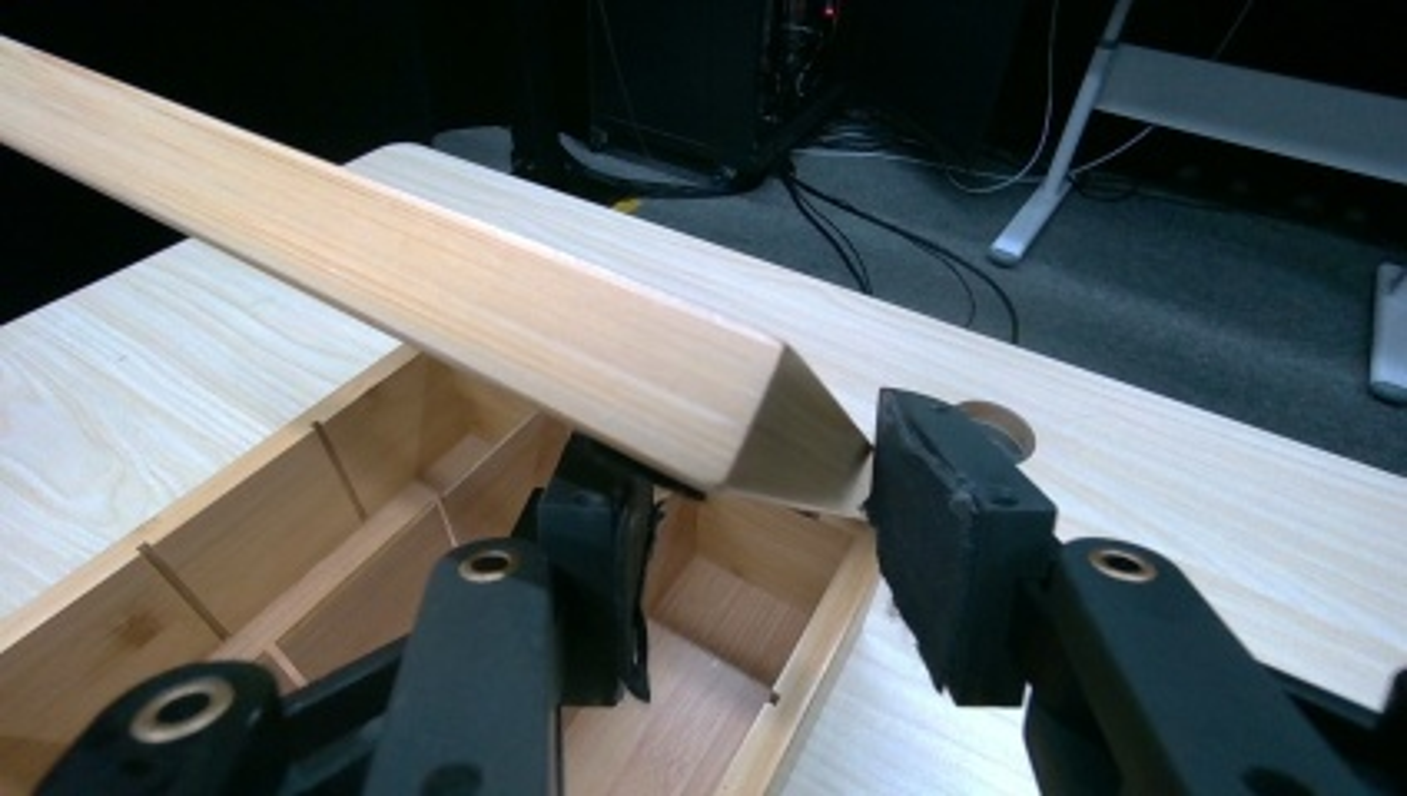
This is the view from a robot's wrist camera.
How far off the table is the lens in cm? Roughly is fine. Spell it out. Twenty-nine centimetres
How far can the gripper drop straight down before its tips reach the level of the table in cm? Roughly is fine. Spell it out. Twenty-one centimetres
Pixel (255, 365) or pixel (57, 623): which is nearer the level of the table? Pixel (255, 365)
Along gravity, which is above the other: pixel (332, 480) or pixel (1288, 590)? Pixel (332, 480)
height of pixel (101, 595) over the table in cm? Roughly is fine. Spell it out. Seven centimetres
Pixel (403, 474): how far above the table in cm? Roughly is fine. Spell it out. Two centimetres
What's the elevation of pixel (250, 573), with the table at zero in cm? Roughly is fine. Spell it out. Three centimetres
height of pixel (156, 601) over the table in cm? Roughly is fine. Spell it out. Five centimetres
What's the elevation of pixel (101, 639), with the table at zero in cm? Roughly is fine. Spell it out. Five centimetres
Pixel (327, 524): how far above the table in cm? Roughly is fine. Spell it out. Three centimetres
